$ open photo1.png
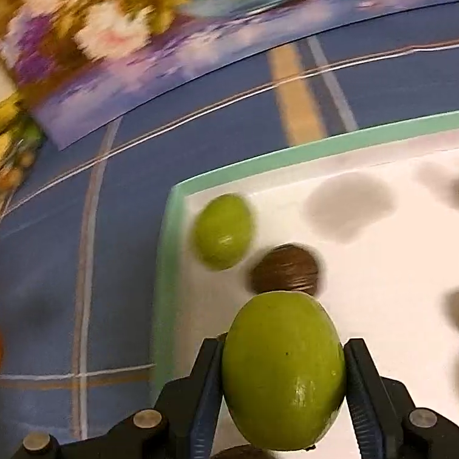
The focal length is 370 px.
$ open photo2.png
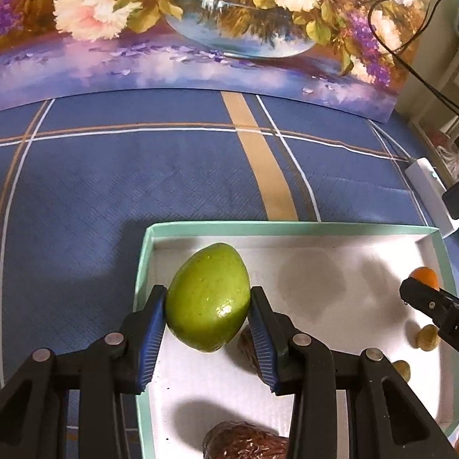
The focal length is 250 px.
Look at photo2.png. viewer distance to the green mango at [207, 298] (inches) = 3.8
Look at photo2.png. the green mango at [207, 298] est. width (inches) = 1.7
